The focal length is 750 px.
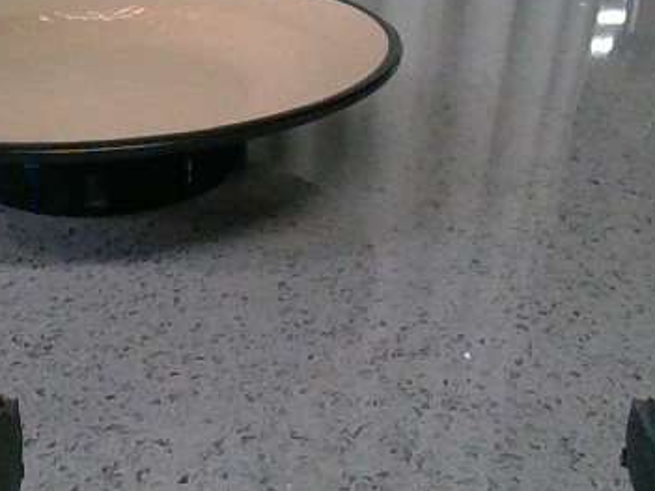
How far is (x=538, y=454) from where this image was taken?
16.4 cm

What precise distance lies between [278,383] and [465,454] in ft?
0.148

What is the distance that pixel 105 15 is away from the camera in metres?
0.345

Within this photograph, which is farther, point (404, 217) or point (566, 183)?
point (566, 183)

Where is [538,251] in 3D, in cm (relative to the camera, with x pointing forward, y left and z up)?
(24.3, -6.6, -0.2)

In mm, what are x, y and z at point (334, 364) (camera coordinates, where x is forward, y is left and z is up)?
(185, -1, -30)

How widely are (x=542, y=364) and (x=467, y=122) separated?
17.3cm

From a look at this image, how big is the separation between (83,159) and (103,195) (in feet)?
0.179

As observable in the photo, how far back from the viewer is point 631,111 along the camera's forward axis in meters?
0.364

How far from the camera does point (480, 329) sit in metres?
0.203

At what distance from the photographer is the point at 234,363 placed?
18.3 centimetres

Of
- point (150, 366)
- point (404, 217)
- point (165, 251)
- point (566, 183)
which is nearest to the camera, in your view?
point (150, 366)

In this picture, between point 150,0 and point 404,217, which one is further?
point 150,0

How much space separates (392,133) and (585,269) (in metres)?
0.117

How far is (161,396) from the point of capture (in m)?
0.170

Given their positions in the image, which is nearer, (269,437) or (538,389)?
(269,437)

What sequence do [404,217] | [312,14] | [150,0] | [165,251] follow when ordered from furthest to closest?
[150,0]
[312,14]
[404,217]
[165,251]

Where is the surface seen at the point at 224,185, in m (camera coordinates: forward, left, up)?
(0.270, 0.038, 0.022)

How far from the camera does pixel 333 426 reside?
0.166 meters

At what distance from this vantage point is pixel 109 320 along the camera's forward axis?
0.195m

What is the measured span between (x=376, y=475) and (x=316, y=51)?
0.190m

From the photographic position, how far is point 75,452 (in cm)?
15.3

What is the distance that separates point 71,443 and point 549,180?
0.206 m
